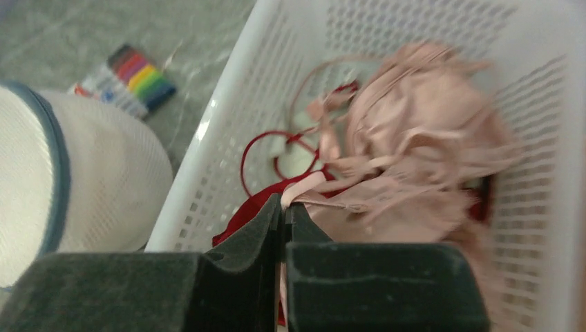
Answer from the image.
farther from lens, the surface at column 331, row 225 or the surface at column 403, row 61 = surface at column 403, row 61
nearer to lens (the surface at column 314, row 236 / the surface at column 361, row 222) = surface at column 314, row 236
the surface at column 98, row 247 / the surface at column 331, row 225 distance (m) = 0.182
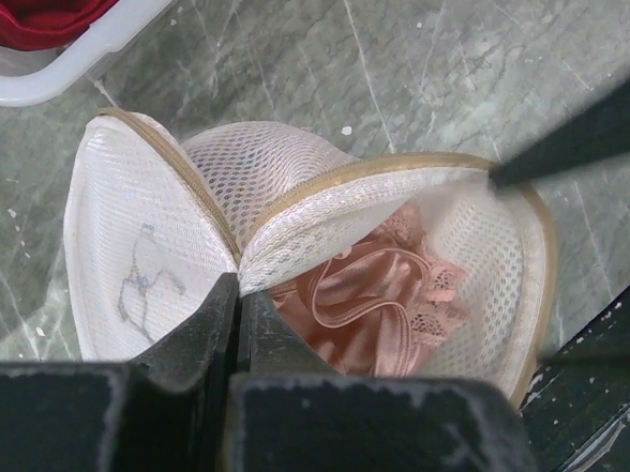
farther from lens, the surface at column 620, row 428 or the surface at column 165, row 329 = surface at column 620, row 428
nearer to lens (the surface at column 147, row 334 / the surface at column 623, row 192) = surface at column 147, row 334
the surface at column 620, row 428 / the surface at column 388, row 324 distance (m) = 0.230
